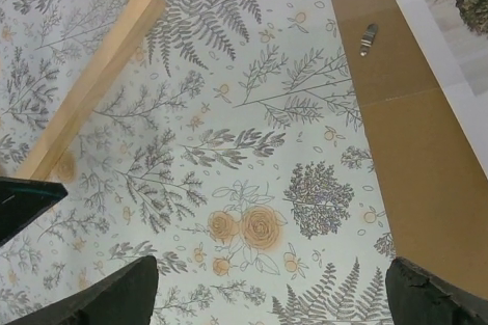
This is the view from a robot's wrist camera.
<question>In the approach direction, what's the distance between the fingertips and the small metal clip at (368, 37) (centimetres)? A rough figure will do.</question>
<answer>Roughly 21 centimetres</answer>
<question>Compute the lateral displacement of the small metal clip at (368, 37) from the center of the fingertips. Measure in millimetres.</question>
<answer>74 millimetres to the right</answer>
